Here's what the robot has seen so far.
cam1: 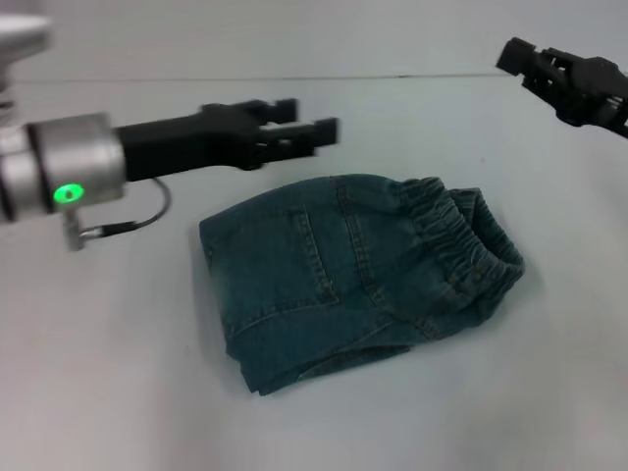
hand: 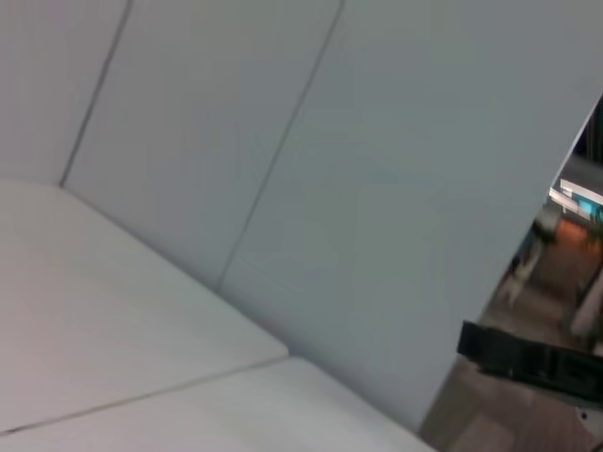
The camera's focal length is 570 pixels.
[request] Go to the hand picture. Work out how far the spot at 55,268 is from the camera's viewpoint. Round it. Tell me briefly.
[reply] Somewhere near 0.73 metres.
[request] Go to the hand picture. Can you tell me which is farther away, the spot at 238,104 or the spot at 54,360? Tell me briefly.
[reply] It's the spot at 238,104.
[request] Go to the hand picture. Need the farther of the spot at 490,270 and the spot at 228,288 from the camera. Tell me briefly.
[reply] The spot at 228,288 is more distant.
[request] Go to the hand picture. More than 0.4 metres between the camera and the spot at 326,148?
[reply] yes
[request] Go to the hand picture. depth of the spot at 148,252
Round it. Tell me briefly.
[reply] Around 0.95 metres.
